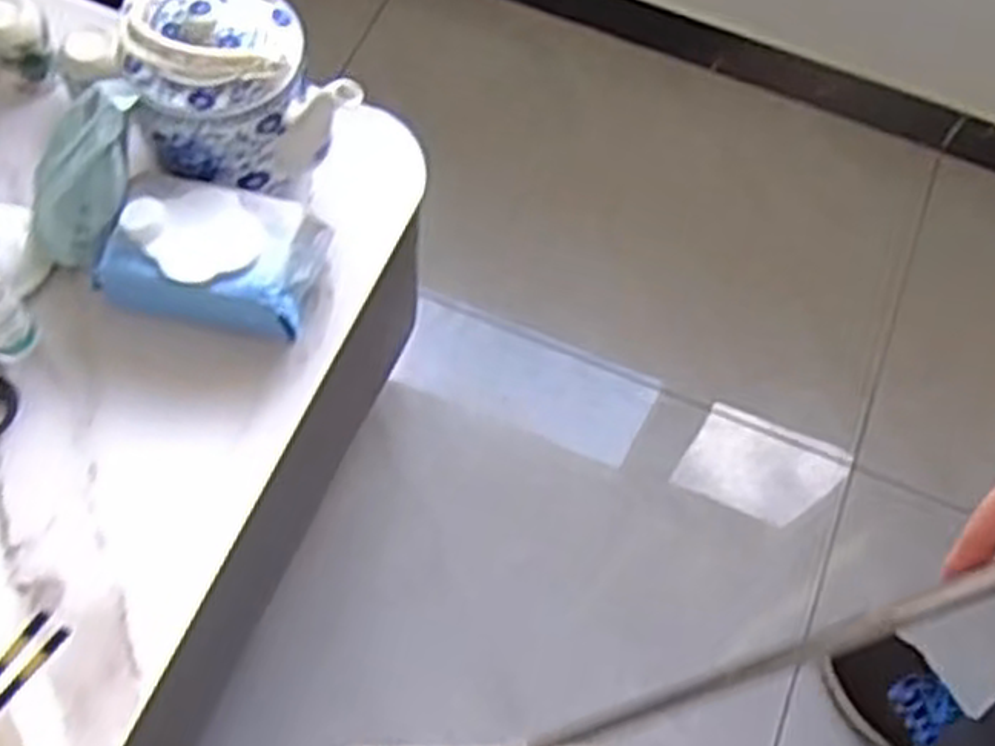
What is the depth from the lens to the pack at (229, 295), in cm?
85.9
